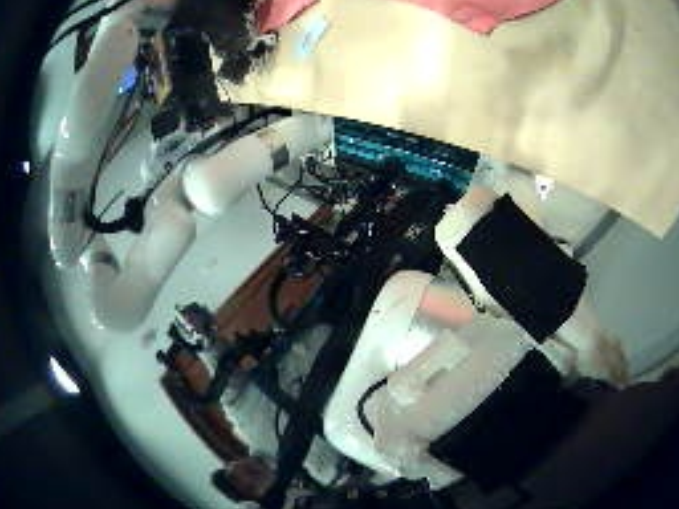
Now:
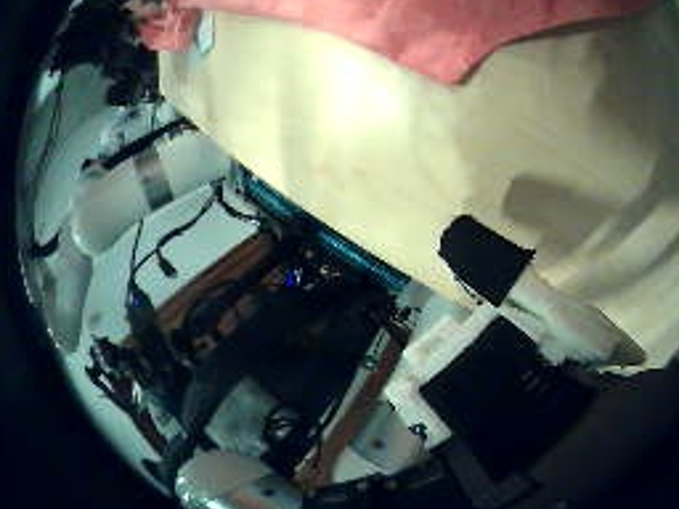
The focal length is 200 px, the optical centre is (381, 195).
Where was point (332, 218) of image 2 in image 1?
[436, 132]
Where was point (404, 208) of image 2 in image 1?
[475, 113]
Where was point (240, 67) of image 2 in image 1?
[369, 59]
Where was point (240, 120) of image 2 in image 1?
[366, 91]
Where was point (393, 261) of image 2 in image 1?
[471, 146]
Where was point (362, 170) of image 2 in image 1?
[454, 101]
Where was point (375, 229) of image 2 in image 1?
[461, 129]
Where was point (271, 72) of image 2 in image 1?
[399, 62]
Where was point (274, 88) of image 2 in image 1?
[401, 70]
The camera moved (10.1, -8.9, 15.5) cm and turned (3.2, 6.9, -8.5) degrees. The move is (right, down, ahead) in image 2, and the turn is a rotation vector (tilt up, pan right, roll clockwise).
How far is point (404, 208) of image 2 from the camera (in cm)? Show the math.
Same point in image 1: (475, 113)
Lens distortion: too large to triangulate
Estimated depth ≈ 11.7 cm
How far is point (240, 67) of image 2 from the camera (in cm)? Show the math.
Same point in image 1: (369, 59)
Lens distortion: too large to triangulate
Estimated depth ≈ 13.1 cm
